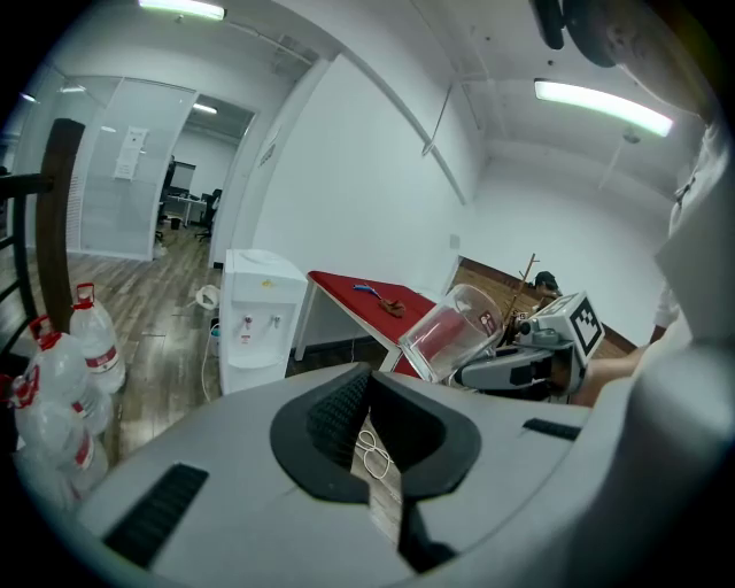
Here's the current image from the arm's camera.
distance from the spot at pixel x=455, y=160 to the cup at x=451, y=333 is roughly 222.4 cm
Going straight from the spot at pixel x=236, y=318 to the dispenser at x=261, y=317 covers 9.5 cm.
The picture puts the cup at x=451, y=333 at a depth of 16.1 cm.
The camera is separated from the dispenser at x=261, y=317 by 60.2 cm.
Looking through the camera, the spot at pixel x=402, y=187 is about 132.2 cm away.
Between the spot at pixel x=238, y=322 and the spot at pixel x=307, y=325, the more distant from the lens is the spot at pixel x=307, y=325.
